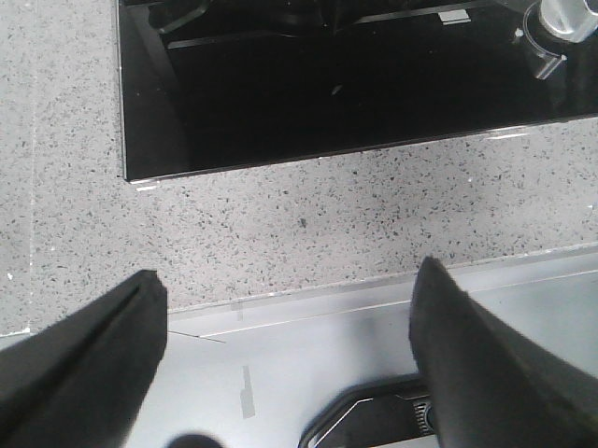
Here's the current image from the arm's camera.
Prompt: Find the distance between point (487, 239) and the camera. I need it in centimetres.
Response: 28.8 centimetres.

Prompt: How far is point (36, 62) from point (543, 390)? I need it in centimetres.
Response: 36.2 centimetres.

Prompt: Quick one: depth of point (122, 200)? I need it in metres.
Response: 0.293 metres.

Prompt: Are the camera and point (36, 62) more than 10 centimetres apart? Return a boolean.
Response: True

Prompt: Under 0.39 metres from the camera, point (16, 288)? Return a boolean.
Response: True

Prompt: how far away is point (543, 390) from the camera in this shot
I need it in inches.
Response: 2.7 inches.

